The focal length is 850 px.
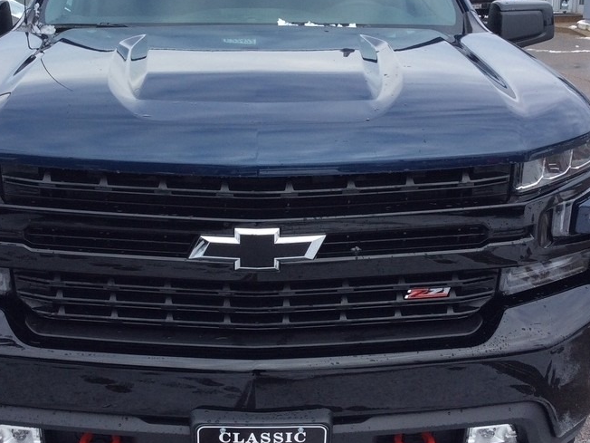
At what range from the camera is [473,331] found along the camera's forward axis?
2.23 m

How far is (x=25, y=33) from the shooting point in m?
3.16

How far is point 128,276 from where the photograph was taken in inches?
83.4

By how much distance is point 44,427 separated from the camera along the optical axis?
2.12 metres

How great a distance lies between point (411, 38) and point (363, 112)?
986mm

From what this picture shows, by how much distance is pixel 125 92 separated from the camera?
89.7 inches

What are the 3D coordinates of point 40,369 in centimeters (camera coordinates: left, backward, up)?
(64, -210, -37)

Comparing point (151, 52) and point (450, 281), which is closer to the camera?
point (450, 281)

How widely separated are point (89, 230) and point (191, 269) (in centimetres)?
27

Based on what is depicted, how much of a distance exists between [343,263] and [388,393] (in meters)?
0.35

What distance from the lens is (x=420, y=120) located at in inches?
85.9

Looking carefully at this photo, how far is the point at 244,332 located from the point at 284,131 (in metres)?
0.53

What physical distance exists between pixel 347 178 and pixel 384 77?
1.74 ft

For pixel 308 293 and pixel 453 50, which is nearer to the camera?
pixel 308 293

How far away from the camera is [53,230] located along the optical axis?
6.89 ft

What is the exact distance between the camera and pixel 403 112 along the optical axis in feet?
7.25

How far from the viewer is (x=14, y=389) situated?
6.94 ft

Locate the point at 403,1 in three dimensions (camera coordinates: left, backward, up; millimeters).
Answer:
(-446, -3491, 907)

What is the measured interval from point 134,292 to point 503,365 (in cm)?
95

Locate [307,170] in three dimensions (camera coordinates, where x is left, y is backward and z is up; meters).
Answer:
(-0.03, -2.02, 0.12)

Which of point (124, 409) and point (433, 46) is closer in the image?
point (124, 409)
